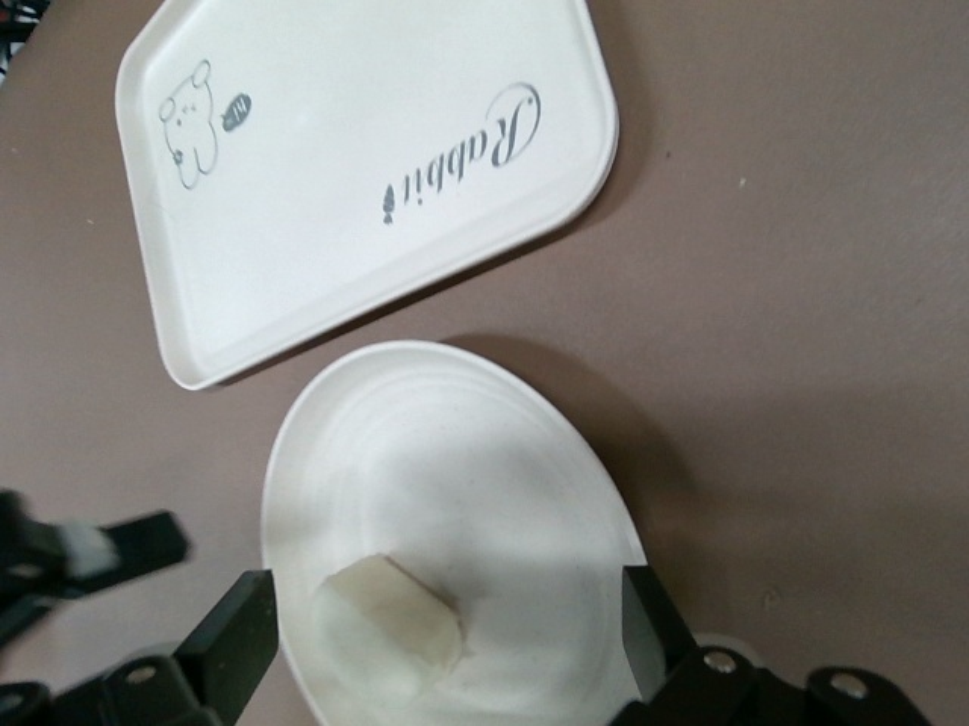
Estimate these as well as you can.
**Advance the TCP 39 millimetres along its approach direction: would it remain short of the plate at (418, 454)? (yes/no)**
Yes

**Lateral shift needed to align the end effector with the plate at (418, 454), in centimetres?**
That's 1.9 centimetres left.

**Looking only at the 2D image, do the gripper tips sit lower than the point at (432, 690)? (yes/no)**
No.

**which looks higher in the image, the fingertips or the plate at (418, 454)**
In the image, the plate at (418, 454) appears higher than the fingertips.

